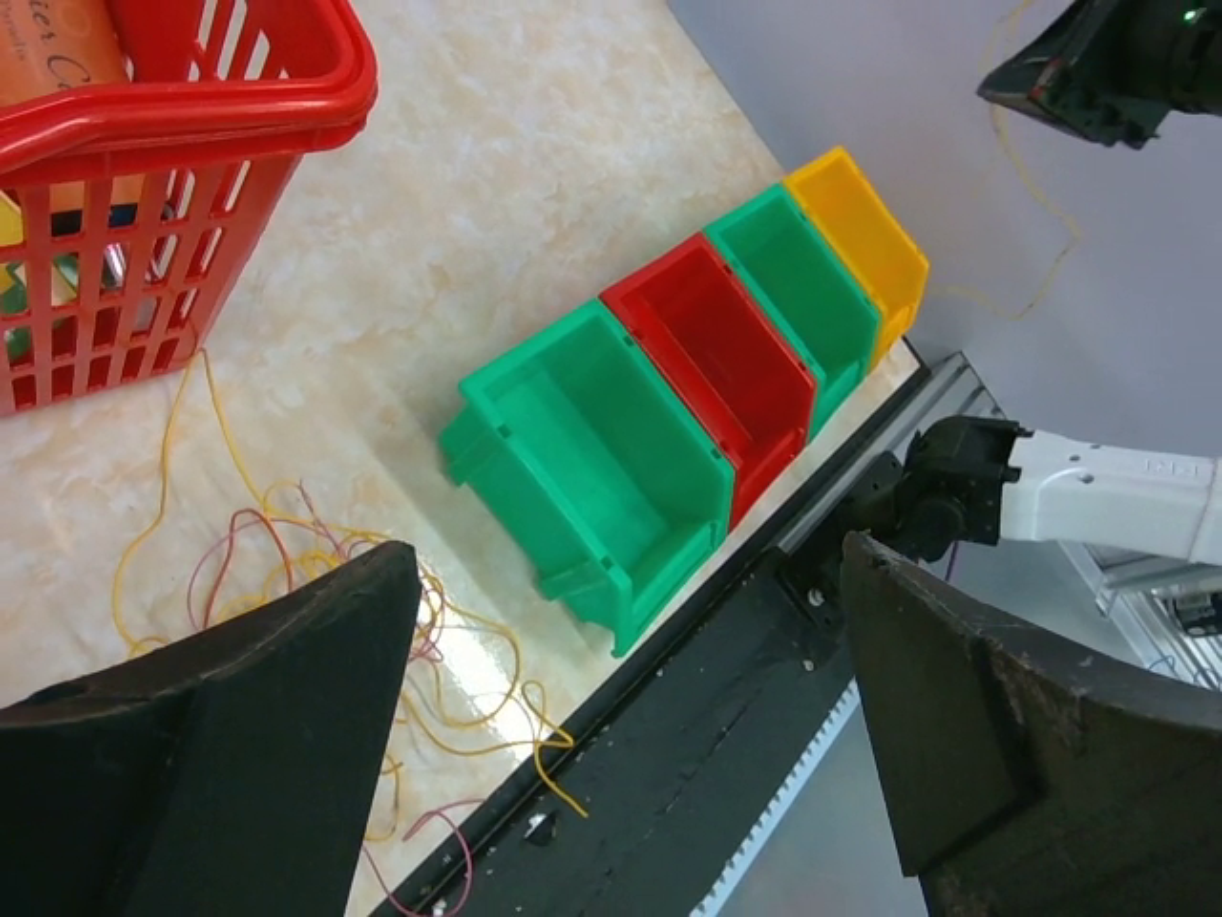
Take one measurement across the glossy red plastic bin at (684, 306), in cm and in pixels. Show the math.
Actual size ≈ 17.7 cm
Edge pixels: (662, 259), (781, 468)
Size in the image = √((781 − 662)² + (468 − 259)²) = 241 px
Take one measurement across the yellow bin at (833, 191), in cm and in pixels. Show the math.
Actual size ≈ 18.2 cm
Edge pixels: (824, 156), (907, 330)
Size in the image = √((907 − 824)² + (330 − 156)²) = 193 px
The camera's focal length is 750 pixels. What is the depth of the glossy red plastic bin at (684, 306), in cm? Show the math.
Distance from the camera = focal length × actual size / size in the image = 750 × 17.7 / 241 = 55.1 cm
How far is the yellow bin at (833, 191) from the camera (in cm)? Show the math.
Distance from the camera = focal length × actual size / size in the image = 750 × 18.2 / 193 = 70.7 cm
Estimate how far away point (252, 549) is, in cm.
38.4
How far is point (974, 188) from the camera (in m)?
0.730
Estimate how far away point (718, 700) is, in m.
0.496
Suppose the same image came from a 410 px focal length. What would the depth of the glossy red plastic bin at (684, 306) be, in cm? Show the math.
Distance from the camera = focal length × actual size / size in the image = 410 × 17.7 / 241 = 30.1 cm
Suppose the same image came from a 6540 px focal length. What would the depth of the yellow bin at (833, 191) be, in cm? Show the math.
Distance from the camera = focal length × actual size / size in the image = 6540 × 18.2 / 193 = 616.7 cm
